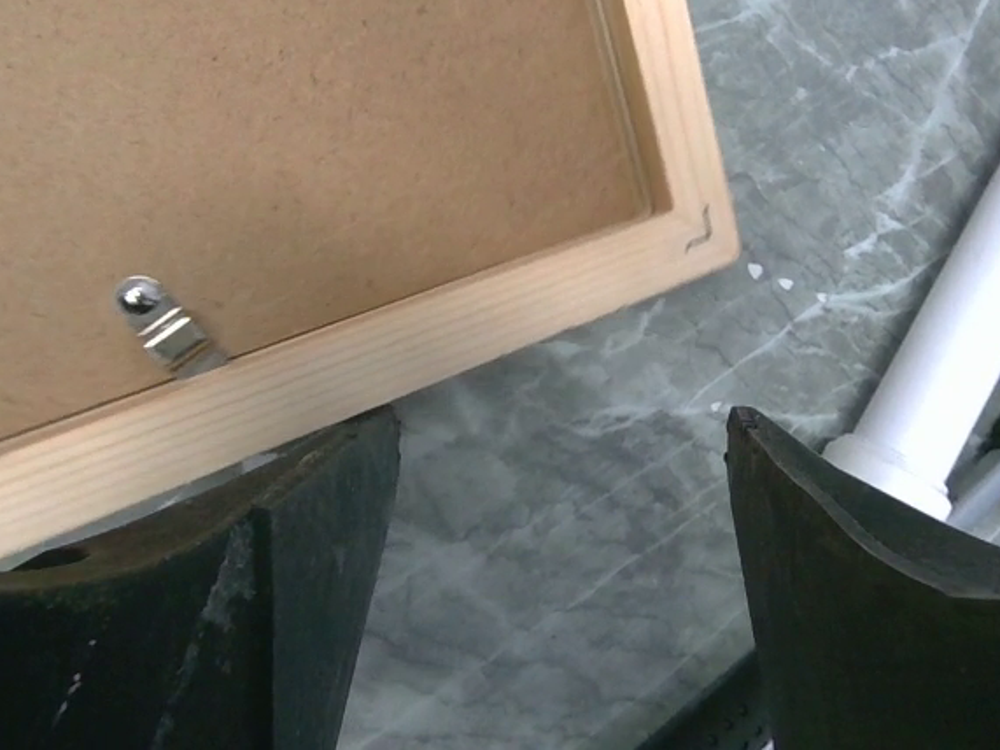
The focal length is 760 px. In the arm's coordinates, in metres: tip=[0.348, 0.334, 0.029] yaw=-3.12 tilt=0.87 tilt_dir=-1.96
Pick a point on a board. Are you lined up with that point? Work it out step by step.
Board: pixel (344, 114)
Going straight down, the gripper lands at: (523, 403)
Error right in the picture ≈ -0.037 m
Error up in the picture ≈ 0.059 m
Picture right, in the arm's axes = (cos(yaw), sin(yaw)) = (cos(-3.12), sin(-3.12)) = (-1.000, -0.022)
Picture up, in the arm's axes = (-sin(yaw), cos(yaw)) = (0.022, -1.000)
Move = error right × picture right + error up × picture up = -0.037 × (-1.000, -0.022) + 0.059 × (0.022, -1.000) = (0.038, -0.058) m
Goal = tip + move = (0.348, 0.334) + (0.038, -0.058) = (0.386, 0.276) m
Length of the move = √(0.038² + (-0.058)²) = 0.069 m
Lined up (within 0.02 m)? 0.069 ≥ 0.02, so no
